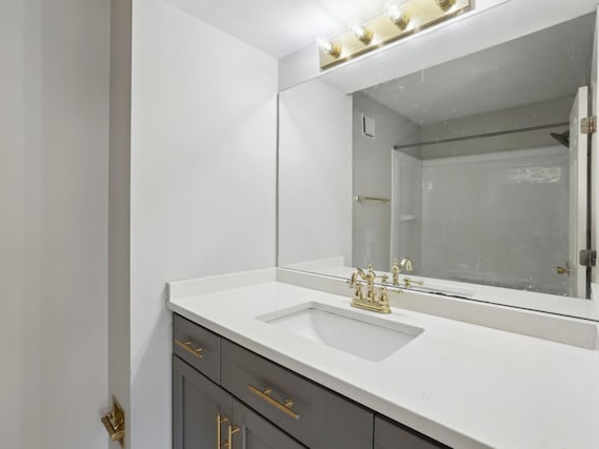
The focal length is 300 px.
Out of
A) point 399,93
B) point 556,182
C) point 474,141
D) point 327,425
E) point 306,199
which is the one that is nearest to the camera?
point 327,425

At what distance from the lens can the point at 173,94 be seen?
1263 mm

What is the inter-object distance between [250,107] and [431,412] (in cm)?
147

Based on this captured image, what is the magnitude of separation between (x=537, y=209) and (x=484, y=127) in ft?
1.14

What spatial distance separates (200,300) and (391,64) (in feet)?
4.37

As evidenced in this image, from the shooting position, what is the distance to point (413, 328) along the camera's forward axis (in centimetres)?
103

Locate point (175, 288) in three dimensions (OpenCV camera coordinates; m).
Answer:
(-0.52, 0.27, 1.27)

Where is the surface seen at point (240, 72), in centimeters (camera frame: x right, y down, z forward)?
(-30, -76, 152)

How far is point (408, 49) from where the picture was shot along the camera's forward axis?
4.24ft

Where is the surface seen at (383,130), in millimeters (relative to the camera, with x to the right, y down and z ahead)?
(403, -449, 1464)

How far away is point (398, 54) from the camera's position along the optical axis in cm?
133

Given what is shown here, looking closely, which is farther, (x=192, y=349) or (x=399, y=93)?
(x=399, y=93)

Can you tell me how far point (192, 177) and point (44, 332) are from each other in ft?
2.76

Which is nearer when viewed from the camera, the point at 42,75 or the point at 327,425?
the point at 327,425

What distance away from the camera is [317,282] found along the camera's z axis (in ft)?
4.92

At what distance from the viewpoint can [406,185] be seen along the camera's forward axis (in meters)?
1.37

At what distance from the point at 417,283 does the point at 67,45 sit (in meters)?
1.72

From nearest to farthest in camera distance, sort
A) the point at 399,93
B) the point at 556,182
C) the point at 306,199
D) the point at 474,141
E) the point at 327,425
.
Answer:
the point at 327,425 < the point at 556,182 < the point at 474,141 < the point at 399,93 < the point at 306,199

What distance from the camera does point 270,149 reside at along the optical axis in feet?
5.52

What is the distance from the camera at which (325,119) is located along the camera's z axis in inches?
65.9

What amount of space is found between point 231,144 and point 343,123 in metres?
0.60

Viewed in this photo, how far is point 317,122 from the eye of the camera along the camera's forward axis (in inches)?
66.7

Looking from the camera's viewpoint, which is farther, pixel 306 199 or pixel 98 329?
pixel 306 199
